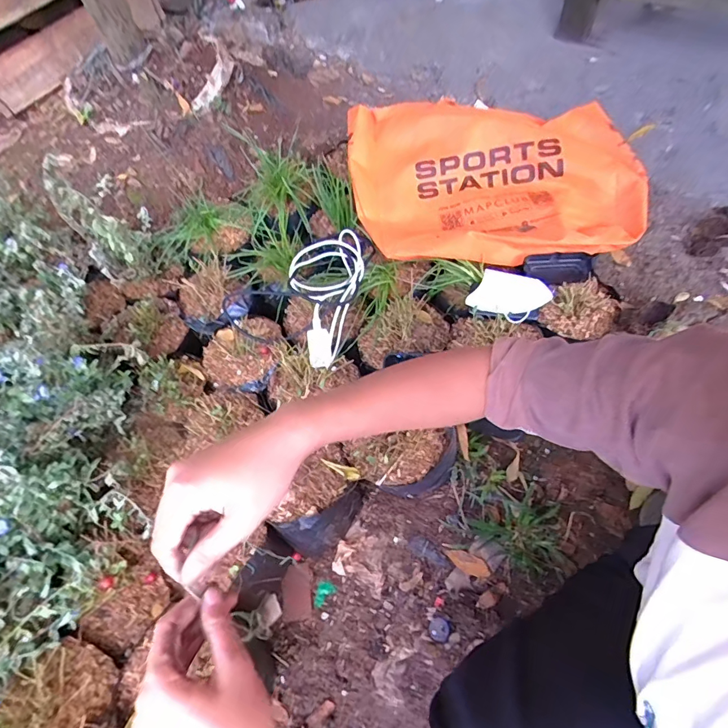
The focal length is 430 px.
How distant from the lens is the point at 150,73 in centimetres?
111.8

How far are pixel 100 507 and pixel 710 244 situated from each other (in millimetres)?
1212

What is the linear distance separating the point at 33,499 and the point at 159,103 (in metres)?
1.04

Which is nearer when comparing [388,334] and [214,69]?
[388,334]

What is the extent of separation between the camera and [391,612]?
0.67m

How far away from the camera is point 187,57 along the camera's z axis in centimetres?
114.8

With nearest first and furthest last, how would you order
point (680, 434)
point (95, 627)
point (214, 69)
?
point (680, 434)
point (95, 627)
point (214, 69)

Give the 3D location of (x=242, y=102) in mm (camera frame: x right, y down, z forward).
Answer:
(-332, -715, 1179)

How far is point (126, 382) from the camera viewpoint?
0.70 meters

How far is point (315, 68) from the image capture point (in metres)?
1.42

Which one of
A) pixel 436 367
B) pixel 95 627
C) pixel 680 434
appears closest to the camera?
pixel 680 434

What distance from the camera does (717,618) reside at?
217mm

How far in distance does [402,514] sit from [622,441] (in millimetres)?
524

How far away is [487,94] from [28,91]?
1364mm

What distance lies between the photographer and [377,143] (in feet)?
2.67

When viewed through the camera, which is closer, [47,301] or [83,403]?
[83,403]

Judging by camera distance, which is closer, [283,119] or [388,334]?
[388,334]

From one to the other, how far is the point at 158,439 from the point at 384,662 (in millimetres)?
491

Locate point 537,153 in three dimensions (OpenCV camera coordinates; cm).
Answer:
(29.6, -35.9, 73.5)

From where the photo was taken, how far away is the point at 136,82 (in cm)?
112.7

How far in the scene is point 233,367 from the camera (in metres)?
0.75

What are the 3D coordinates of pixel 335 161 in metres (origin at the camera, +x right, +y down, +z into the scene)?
(-0.062, -0.440, 0.936)

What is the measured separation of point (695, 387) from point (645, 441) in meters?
0.04
